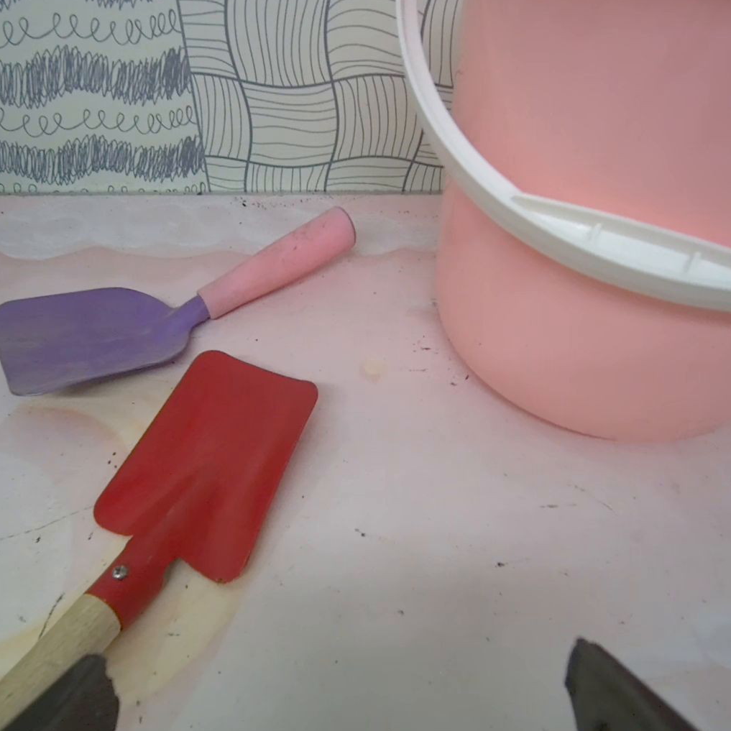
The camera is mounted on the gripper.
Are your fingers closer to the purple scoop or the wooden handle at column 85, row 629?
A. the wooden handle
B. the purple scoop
A. the wooden handle
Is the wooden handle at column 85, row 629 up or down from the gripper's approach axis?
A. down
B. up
A. down
